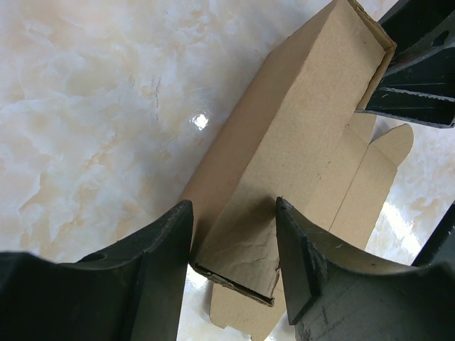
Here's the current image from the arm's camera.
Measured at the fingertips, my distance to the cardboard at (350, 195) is seven inches.
